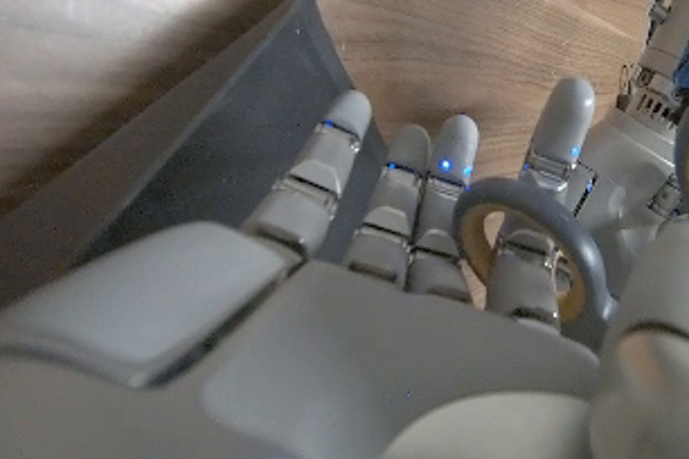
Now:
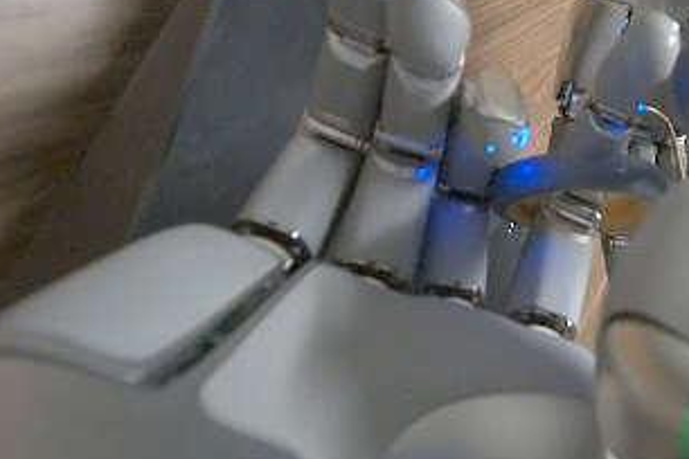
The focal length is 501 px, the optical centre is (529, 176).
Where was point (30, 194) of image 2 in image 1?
[6, 186]
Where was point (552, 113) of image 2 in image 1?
hidden
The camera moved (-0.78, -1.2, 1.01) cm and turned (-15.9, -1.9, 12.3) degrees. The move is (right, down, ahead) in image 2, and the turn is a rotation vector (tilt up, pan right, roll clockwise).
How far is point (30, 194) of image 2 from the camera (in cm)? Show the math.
Same point in image 1: (6, 186)
Lens distortion: small
With the camera's turn undone = (6, 186) rotated by (15.9, 1.9, -12.3) degrees = (37, 156)
Parallax in y = 156 - 194 = -38 px
Pixels from centre = 156 - 176 = -20 px
Depth = (focal length * move down - pixels from centre * move ahead) / parallax = (501 * (-1.2) - (-20) * 1.01) / (-38) = (-601.2 - (-20.2)) / (-38) = -581 / (-38) = 15.3 cm
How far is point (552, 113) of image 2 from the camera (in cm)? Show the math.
Same point in image 1: hidden, so can't triangulate
Estimated depth ≈ 46.1 cm
